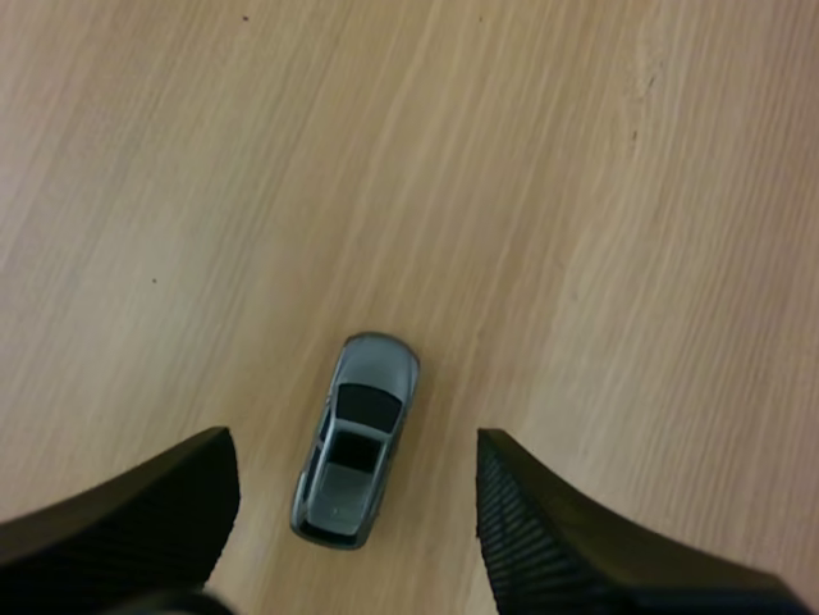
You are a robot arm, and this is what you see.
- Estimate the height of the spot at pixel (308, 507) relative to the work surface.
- It's 20 millimetres up.
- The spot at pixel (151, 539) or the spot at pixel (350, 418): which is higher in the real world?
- It's the spot at pixel (151, 539).
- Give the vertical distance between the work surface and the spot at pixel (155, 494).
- Its height is 85 millimetres.
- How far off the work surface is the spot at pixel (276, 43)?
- Its height is 0 millimetres.
